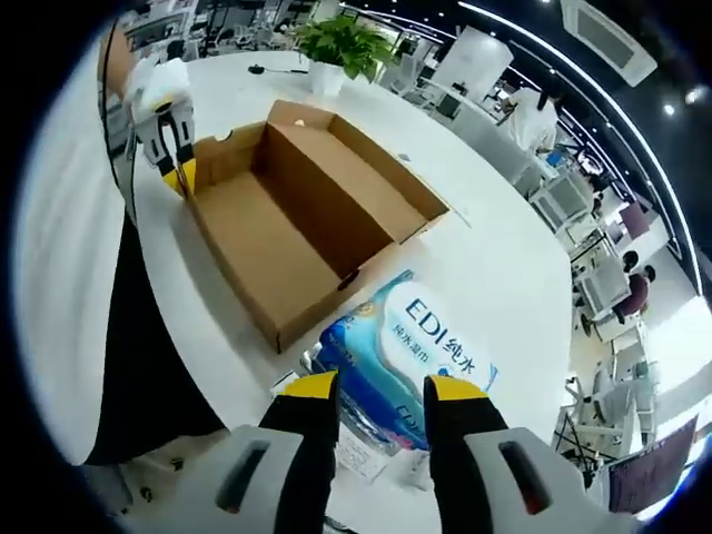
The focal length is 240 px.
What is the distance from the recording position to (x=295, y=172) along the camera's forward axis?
299 millimetres

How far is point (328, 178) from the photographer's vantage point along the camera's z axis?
0.267 m

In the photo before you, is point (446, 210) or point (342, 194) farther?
point (446, 210)

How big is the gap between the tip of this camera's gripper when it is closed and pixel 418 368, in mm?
31

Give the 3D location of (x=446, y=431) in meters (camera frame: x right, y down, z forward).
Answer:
(0.025, 0.055, 0.064)

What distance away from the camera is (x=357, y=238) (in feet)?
0.924

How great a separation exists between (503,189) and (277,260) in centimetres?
87.3

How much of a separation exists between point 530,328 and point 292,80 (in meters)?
1.160

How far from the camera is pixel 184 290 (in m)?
0.215

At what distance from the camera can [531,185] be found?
2184 millimetres

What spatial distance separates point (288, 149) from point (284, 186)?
0.062 m

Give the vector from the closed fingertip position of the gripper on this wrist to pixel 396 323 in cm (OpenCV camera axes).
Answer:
(0.5, -1.9, 3.5)

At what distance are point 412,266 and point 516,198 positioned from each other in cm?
76.0

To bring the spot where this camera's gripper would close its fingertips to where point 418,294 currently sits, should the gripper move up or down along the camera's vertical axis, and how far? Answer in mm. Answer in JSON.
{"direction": "up", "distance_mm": 37}

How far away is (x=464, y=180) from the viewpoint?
650mm

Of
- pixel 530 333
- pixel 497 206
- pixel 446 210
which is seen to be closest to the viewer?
pixel 446 210

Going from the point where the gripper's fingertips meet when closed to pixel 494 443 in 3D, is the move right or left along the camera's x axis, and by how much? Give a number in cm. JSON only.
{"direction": "right", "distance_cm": 2.6}

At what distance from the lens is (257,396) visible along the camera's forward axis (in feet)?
0.646

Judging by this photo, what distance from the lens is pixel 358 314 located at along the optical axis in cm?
16.9

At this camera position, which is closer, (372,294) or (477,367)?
(477,367)

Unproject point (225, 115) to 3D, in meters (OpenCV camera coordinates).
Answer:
(-0.385, -0.405, 0.414)

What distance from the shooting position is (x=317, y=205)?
299 mm

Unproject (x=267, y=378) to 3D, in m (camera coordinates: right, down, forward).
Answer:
(-0.113, 0.114, 0.211)

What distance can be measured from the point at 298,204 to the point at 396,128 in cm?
55.4

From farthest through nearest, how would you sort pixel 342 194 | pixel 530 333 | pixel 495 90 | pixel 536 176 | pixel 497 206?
pixel 495 90
pixel 536 176
pixel 497 206
pixel 530 333
pixel 342 194

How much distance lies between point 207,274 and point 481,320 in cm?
42.1

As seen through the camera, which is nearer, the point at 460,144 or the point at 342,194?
the point at 342,194
